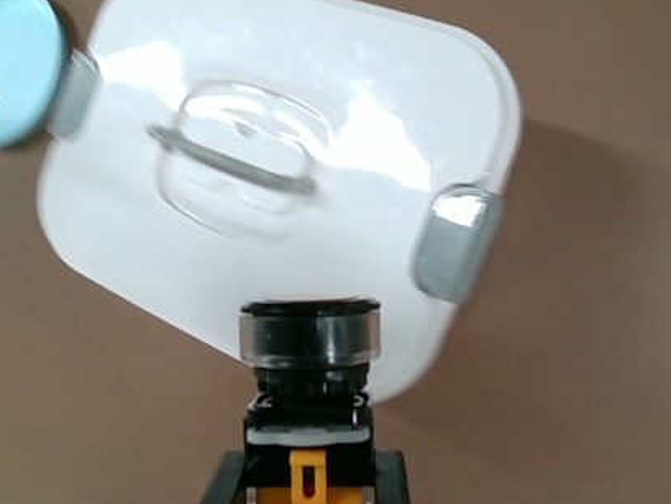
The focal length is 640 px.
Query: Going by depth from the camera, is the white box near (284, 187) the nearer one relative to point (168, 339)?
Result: Yep.
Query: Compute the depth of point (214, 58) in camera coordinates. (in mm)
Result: 433 millimetres.
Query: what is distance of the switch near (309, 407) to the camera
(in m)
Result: 0.142 metres.
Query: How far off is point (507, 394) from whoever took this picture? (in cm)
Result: 48.4 centimetres.
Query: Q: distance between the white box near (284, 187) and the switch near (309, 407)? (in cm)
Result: 27.2 centimetres.
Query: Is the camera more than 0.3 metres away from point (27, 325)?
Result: Yep.
